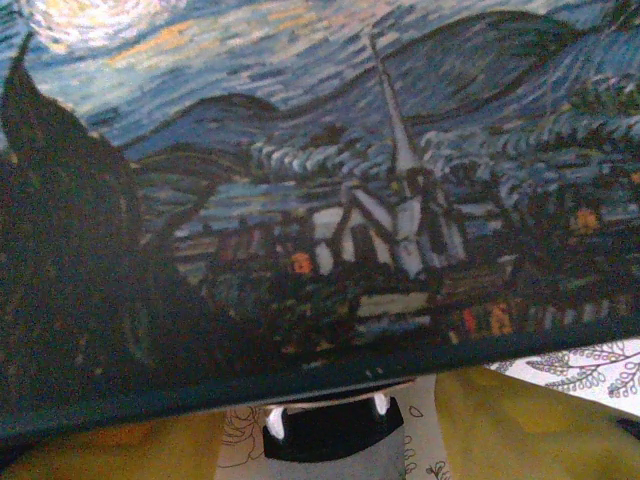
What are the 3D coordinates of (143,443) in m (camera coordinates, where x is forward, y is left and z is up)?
(0.061, 0.028, -0.032)

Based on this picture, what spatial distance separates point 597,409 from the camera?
0.067 meters

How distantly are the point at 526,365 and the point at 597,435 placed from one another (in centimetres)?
5.9

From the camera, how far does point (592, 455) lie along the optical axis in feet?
0.189

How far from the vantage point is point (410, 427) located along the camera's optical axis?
4.31 inches

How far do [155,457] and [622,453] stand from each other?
68 mm

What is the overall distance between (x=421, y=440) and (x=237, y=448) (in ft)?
0.169

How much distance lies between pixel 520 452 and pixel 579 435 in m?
0.012

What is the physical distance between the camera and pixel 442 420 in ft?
0.272

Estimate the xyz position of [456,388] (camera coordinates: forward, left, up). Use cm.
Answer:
(7.7, -2.6, -2.9)

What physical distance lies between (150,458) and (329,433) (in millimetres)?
28

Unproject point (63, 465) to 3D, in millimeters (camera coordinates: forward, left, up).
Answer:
(57, 38, -33)

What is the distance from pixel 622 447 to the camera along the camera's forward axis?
56mm

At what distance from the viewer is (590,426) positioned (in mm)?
61

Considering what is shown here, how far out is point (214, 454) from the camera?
78mm

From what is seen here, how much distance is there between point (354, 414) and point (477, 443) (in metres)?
0.021

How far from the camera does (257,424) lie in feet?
0.356

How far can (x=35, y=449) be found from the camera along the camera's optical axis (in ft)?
0.196
